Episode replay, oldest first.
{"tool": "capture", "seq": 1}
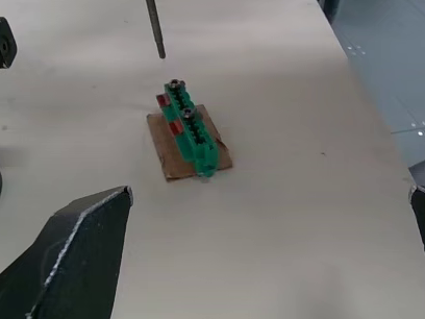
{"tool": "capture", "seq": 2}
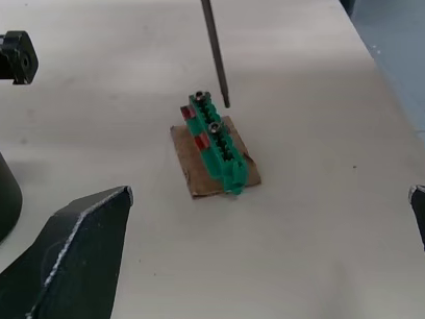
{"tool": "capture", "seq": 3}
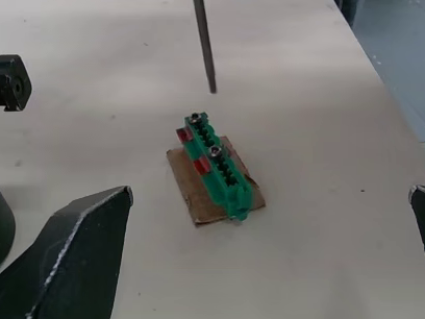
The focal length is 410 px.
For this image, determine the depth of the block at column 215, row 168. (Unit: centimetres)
roughly 15.1 centimeters
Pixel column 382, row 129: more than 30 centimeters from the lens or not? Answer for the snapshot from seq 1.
nope
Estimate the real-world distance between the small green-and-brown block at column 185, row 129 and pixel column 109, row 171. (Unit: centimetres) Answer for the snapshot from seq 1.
roughly 3.6 centimeters
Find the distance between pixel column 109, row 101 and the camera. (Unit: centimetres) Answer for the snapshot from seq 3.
roughly 20.3 centimeters
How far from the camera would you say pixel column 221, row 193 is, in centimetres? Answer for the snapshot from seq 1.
roughly 16.4 centimeters
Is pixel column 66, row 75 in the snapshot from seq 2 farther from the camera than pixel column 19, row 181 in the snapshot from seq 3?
yep
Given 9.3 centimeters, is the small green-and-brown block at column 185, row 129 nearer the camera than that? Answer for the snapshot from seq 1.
nope
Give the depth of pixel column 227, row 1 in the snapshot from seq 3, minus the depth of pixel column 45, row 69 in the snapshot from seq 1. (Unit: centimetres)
5.9 centimeters
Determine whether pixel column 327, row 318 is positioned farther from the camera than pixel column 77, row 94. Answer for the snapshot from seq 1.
nope
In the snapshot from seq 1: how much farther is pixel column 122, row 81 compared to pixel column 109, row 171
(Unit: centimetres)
roughly 4.0 centimeters
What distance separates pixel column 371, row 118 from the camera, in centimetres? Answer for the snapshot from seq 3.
roughly 19.0 centimeters
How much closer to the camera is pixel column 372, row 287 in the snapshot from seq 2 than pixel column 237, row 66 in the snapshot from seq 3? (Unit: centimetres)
9.2 centimeters
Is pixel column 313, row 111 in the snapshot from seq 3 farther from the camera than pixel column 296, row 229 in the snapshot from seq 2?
yep
